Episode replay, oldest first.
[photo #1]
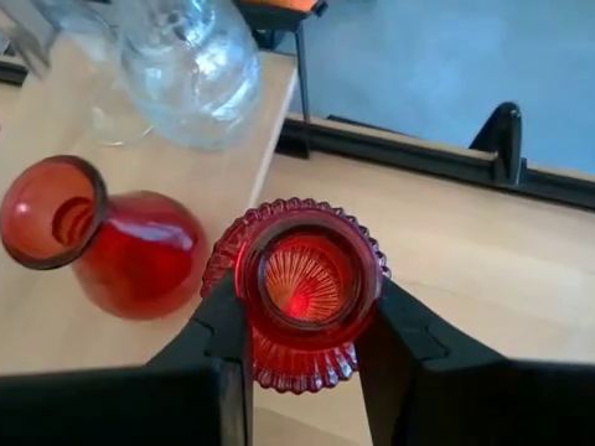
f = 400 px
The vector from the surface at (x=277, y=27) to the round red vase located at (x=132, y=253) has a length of one hundred thirty-four centimetres.
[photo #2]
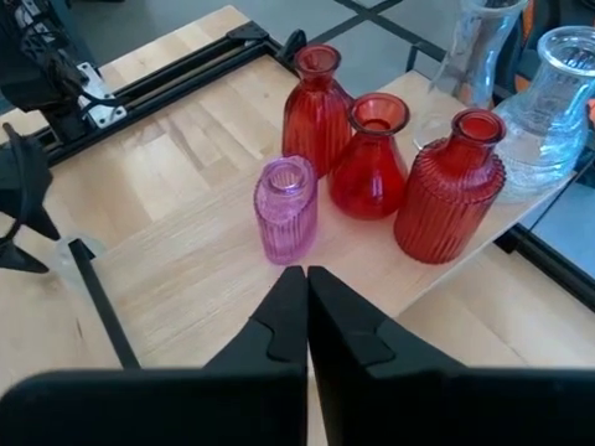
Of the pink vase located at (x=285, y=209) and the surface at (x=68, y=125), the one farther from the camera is the surface at (x=68, y=125).
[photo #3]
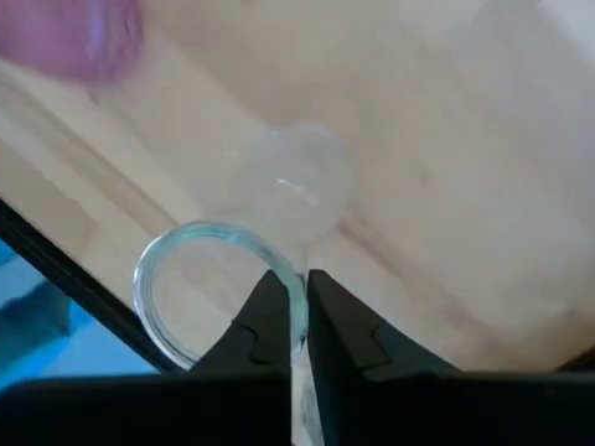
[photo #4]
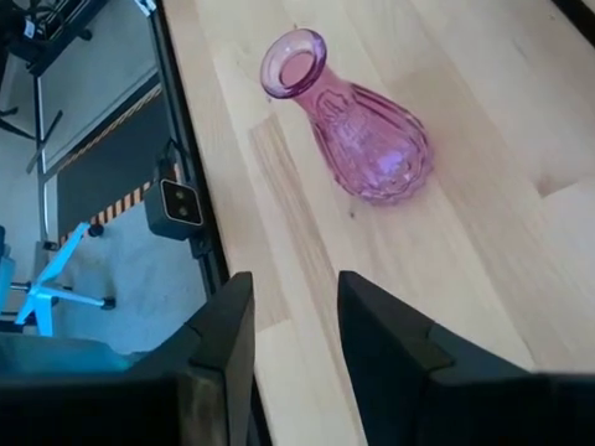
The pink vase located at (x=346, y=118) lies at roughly twenty-two centimetres from the camera.
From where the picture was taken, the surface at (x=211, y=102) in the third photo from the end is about sixty-seven centimetres away.
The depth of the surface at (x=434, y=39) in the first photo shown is one hundred thirty-nine centimetres.
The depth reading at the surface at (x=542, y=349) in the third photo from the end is forty-four centimetres.
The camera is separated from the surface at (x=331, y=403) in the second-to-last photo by eight centimetres.
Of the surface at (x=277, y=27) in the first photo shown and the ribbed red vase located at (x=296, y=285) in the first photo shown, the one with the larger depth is the surface at (x=277, y=27) in the first photo shown.
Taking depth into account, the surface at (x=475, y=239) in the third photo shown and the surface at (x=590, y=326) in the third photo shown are nine centimetres apart.
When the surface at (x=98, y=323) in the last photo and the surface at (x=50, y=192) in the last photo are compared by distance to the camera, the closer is the surface at (x=98, y=323) in the last photo.
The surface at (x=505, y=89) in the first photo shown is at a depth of one hundred thirty-three centimetres.
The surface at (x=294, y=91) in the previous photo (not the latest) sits twenty-four centimetres from the camera.
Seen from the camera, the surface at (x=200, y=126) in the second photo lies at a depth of sixty-four centimetres.
